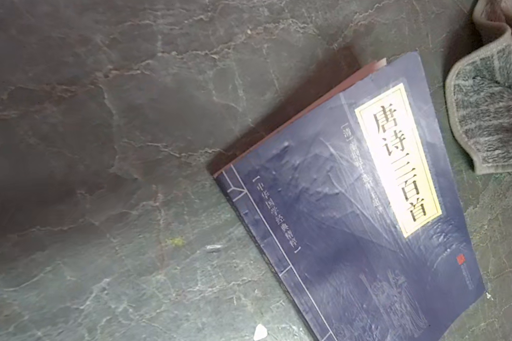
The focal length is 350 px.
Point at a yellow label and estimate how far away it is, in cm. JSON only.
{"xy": [386, 119], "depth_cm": 21.7}
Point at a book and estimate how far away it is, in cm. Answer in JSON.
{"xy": [341, 193], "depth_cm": 21.8}
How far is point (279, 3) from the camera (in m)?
0.215
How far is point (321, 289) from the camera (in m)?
0.213
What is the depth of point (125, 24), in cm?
17.4
